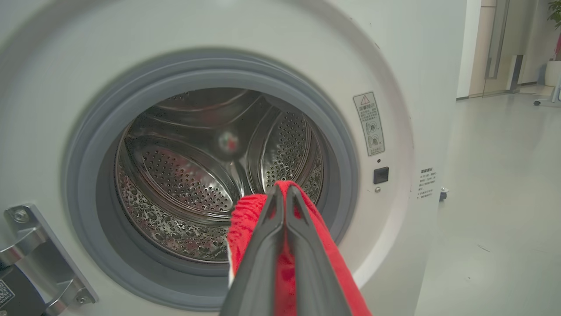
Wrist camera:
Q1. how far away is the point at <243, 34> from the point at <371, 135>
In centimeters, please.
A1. Approx. 17.6 cm.

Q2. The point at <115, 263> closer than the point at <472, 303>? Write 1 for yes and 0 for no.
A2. 1

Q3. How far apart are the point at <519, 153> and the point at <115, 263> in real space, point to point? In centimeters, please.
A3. Approx. 191.1 cm.

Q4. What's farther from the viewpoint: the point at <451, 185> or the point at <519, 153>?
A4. The point at <519, 153>.

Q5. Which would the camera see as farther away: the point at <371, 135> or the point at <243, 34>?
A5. The point at <371, 135>.

